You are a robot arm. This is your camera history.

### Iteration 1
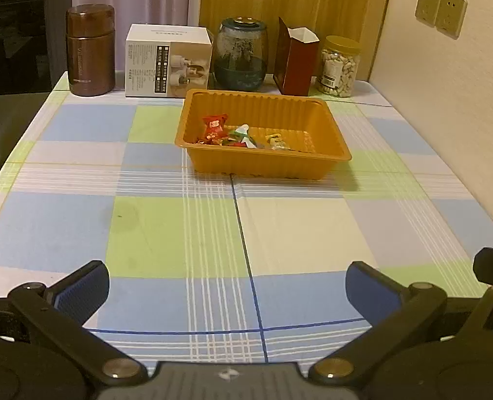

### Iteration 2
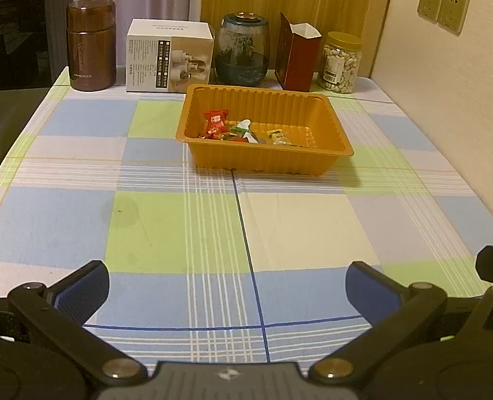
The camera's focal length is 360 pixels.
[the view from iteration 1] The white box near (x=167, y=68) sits 725 mm from the camera.
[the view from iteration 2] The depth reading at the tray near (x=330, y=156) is 546 mm.
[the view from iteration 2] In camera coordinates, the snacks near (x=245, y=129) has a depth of 629 mm.
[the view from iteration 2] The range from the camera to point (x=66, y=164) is 534 mm.
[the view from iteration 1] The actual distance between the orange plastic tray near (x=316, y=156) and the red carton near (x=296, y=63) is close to 350 mm.
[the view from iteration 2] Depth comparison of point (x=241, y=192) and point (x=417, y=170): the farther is point (x=417, y=170).
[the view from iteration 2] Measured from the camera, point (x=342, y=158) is 649 mm away.
